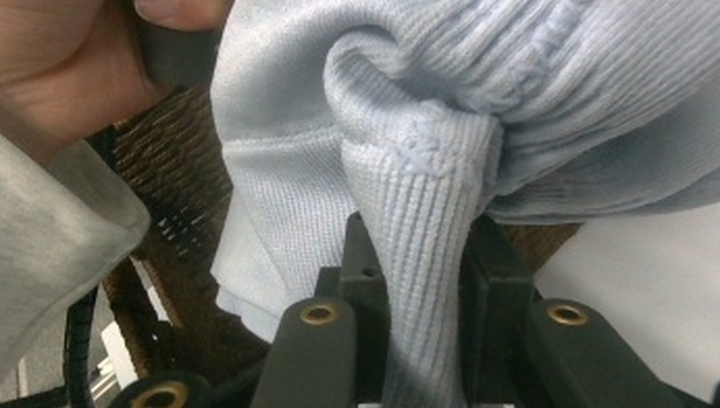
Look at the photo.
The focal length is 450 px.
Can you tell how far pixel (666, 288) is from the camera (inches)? 9.6in
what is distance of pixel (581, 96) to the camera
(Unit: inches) 2.7in
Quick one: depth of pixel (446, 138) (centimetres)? 7.0cm
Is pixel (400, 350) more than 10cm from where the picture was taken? no
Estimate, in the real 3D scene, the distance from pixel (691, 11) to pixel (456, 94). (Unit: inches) 1.3in
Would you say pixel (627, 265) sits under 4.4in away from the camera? no
